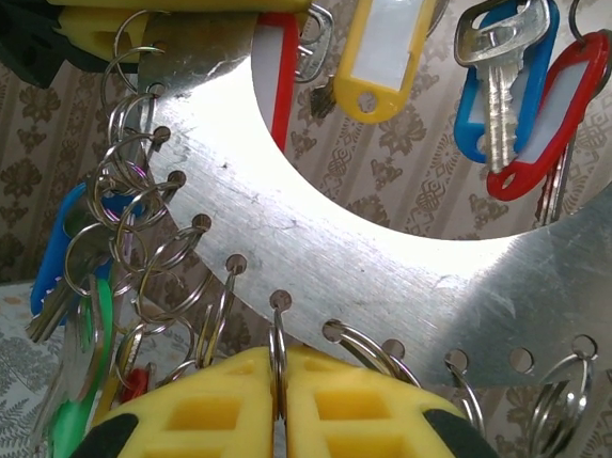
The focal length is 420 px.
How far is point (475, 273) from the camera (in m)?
0.08
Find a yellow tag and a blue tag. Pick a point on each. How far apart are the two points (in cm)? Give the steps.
Yellow tag: at (394, 11), depth ≈ 11.6 cm
Blue tag: at (468, 130), depth ≈ 12.4 cm
Difference in the image plane ≈ 4.0 cm
Depth difference = 12.4 − 11.6 = 0.8 cm
Total distance = √(difference in the image plane² + depth difference²) = √(4.0² + 0.8²) = 4.1 cm
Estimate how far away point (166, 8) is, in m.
0.10
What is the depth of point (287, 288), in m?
0.08
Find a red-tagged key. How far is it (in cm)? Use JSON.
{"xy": [575, 75], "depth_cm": 10.4}
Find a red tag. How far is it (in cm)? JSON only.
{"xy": [276, 37], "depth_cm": 9.8}
